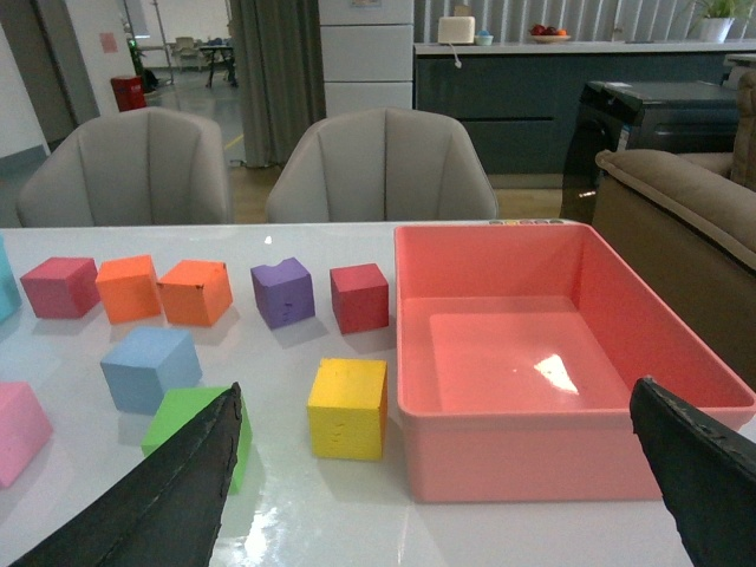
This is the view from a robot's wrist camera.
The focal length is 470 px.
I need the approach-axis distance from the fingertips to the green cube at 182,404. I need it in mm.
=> ~204 millimeters
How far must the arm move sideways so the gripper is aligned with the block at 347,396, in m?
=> Left by 0.034 meters
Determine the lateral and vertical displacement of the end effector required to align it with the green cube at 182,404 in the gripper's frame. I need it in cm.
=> Left by 16.7 centimeters, down by 20.0 centimeters
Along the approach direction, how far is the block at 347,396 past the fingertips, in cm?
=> ~21.6 centimeters
